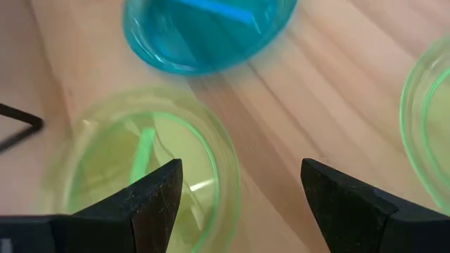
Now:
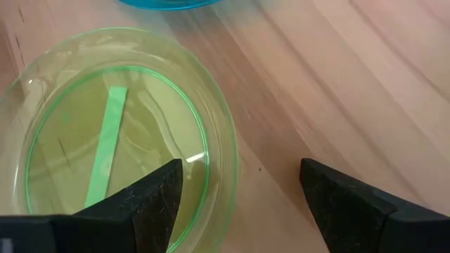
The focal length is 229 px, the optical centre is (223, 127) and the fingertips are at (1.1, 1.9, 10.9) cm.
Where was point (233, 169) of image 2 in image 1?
[236, 192]
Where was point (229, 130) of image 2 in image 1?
[233, 161]
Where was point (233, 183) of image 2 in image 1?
[237, 204]
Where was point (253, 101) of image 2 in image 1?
[252, 141]
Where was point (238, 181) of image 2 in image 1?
[241, 201]
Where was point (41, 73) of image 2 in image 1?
[94, 115]
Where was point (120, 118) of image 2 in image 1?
[149, 149]
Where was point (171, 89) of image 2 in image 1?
[189, 130]
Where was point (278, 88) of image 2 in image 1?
[270, 132]
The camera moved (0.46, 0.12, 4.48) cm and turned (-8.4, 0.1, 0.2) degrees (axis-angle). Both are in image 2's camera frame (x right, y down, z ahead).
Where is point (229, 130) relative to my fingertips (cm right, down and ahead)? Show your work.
Same point in image 1: (233, 161)
Lens distortion: small
Without the rotation = (233, 161) rotated by (8.4, -0.1, -0.2) degrees = (233, 127)
Disparity in x = 233 - 229 = 4 px, too small to triangulate
Estimated depth ≈ 11.9 cm
Right of the camera = (x - centre x) · depth / focal length = (229 - 223) · 11.9 / 229 = 0.3 cm
Down from the camera = (y - centre y) · depth / focal length = (130 - 127) · 11.9 / 229 = 0.2 cm
From the fingertips = (right, down, depth) - fingertips = (0.3, 0.2, 11.9) - (1.1, 1.9, 10.9) = (-0.8, -1.7, 1.0) cm
Between the fingers? no
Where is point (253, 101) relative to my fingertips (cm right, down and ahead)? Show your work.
Same point in image 1: (252, 141)
Lens distortion: small
Without the rotation = (252, 141) rotated by (8.4, -0.1, -0.2) degrees = (252, 107)
Disparity in y = 107 - 101 = 6 px, too small to triangulate
Estimated depth ≈ 11.9 cm
Right of the camera = (x - centre x) · depth / focal length = (253 - 223) · 11.9 / 229 = 1.6 cm
Down from the camera = (y - centre y) · depth / focal length = (101 - 127) · 11.9 / 229 = -1.4 cm
From the fingertips = (right, down, depth) - fingertips = (1.6, -1.4, 11.9) - (1.1, 1.9, 10.9) = (0.5, -3.3, 1.0) cm
Between the fingers? no
